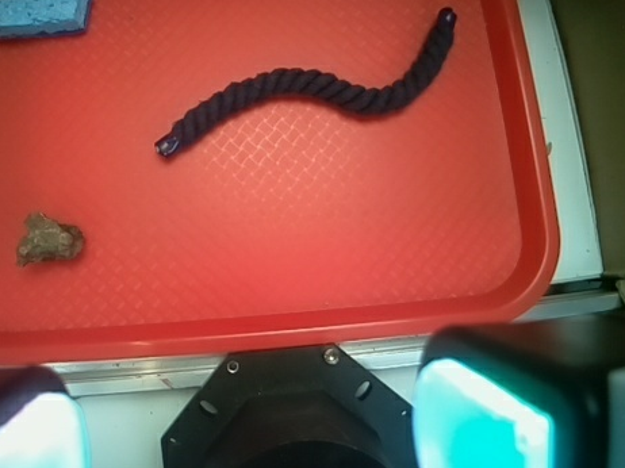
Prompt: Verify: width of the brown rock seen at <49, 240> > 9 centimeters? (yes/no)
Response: No.

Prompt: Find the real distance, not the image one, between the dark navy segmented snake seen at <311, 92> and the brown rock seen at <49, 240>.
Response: Measured point to point, the dark navy segmented snake seen at <311, 92> and the brown rock seen at <49, 240> are 18.5 centimeters apart.

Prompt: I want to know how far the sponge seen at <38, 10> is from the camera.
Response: From the lens, the sponge seen at <38, 10> is about 28.6 centimeters away.

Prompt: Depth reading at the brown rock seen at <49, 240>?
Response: From the look of it, the brown rock seen at <49, 240> is 26.3 centimeters from the camera.

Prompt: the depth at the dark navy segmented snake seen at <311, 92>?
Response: The dark navy segmented snake seen at <311, 92> has a depth from the camera of 28.3 centimeters.

